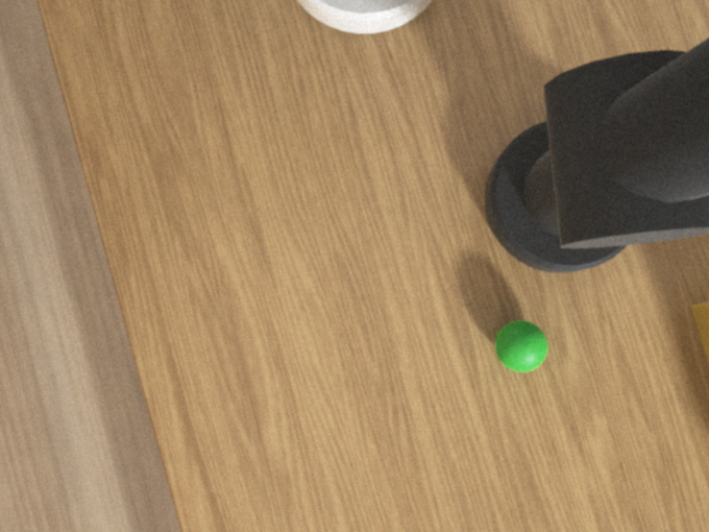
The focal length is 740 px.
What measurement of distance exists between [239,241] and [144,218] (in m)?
0.081

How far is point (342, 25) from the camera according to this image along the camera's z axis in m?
0.602

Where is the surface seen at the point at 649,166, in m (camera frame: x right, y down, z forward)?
(0.147, -0.050, 0.372)

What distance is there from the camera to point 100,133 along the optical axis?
2.006ft

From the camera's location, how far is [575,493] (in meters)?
0.590

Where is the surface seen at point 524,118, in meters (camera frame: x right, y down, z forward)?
(0.140, -0.122, 0.612)

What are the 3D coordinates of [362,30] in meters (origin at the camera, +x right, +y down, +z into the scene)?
(0.006, -0.194, 0.608)

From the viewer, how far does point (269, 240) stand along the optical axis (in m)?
0.605

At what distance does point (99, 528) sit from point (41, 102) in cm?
43.6

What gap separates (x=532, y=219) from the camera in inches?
22.47

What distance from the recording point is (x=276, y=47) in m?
0.617

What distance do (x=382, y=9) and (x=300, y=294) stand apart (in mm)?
235

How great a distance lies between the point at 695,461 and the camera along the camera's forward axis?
592 mm

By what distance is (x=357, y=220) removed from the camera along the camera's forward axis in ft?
1.988

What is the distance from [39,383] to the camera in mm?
574
